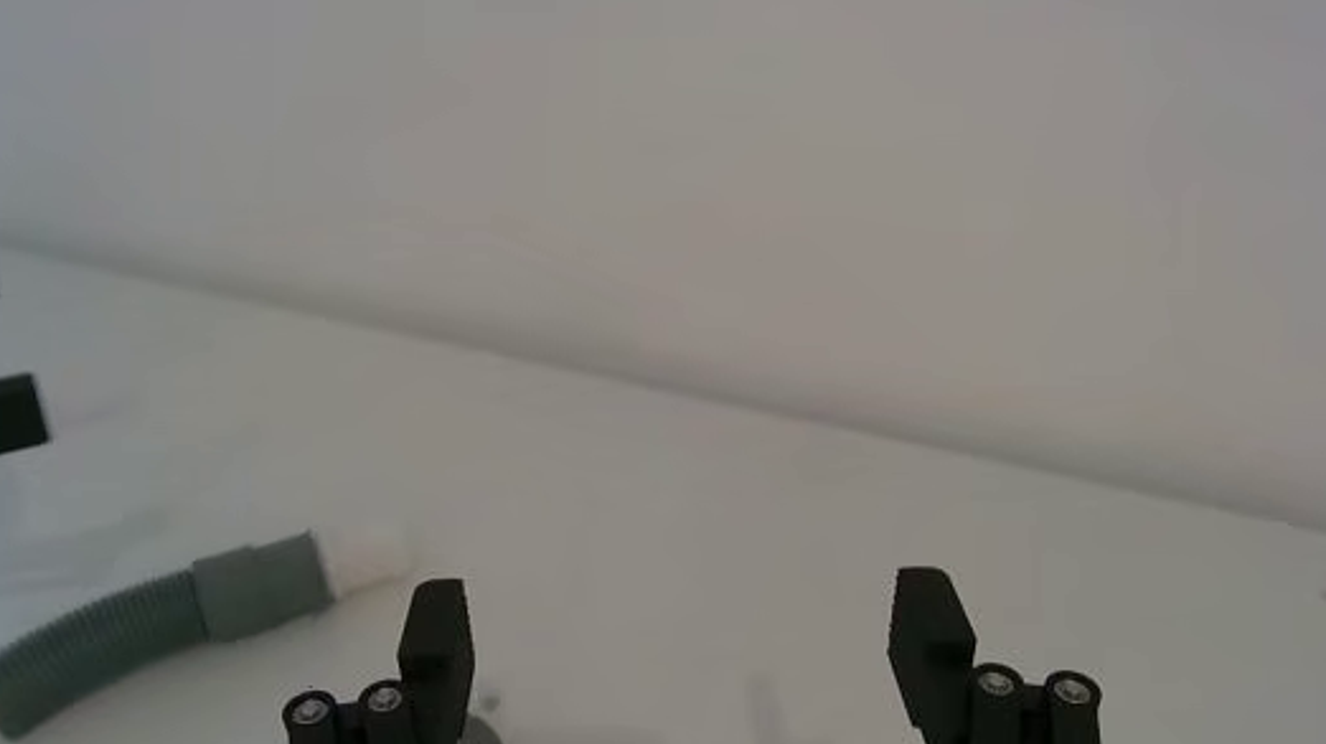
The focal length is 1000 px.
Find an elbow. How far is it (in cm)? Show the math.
Position in the image: (143, 633)
Edges: (151, 579), (181, 652)
Apparent size = √((181 - 151)² + (652 - 579)²) = 79 px
Real size ≈ 2.5 cm
Distance = focal length × real size / apparent size = 1000 × 2.5 / 79 = 31.6 cm
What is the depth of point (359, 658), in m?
0.32
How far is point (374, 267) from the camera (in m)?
0.47
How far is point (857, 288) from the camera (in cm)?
38.2
